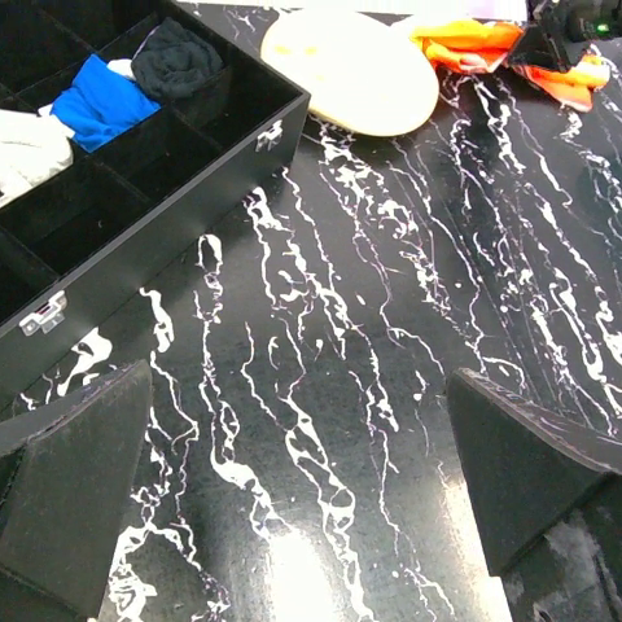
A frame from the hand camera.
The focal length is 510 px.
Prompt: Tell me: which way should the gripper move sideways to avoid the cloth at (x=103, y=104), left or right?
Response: right

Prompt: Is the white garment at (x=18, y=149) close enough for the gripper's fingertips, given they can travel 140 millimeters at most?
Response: no

